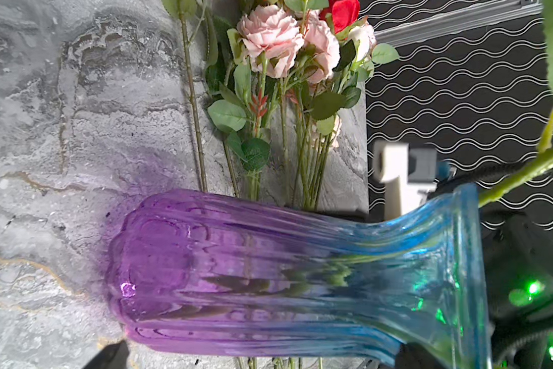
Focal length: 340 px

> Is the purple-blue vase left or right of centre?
Left.
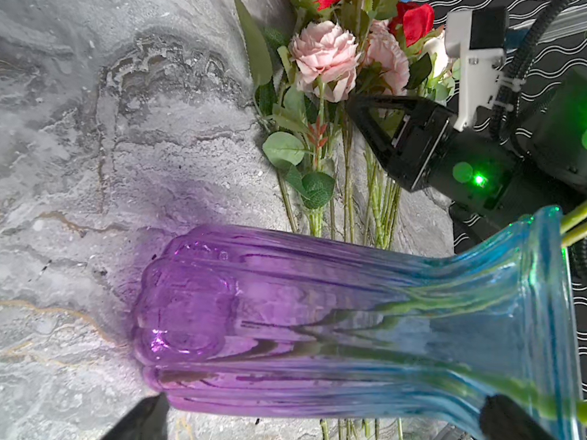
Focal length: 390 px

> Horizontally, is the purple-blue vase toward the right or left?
Right.
